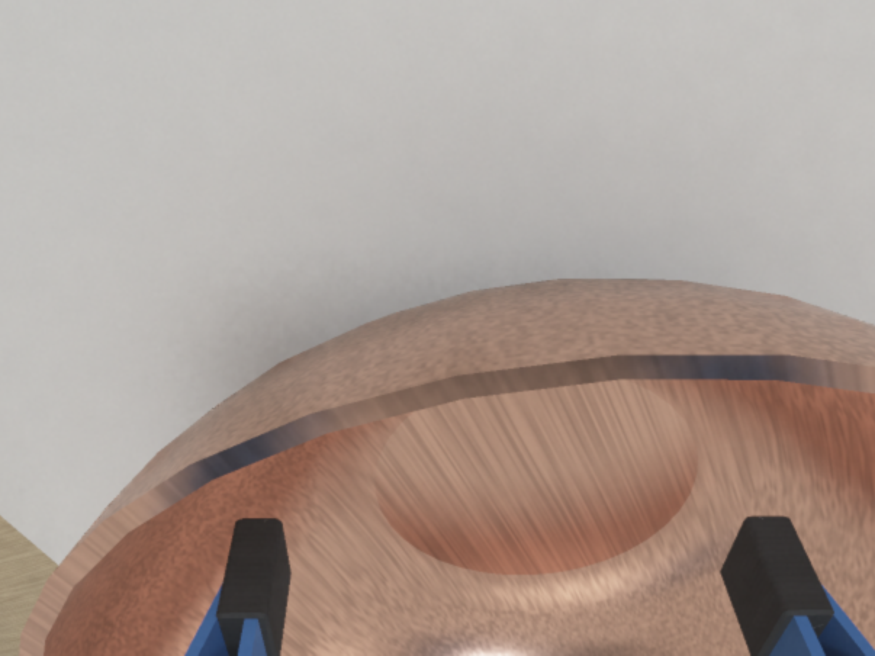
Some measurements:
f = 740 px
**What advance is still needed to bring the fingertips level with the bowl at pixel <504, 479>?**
2.6 cm

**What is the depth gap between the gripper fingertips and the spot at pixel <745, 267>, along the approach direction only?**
3.0 cm

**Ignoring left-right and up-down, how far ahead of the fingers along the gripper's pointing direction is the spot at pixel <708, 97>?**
3.1 cm

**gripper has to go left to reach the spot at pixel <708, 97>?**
No

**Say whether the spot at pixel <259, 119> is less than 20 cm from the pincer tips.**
Yes

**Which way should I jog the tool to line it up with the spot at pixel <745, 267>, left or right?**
Right

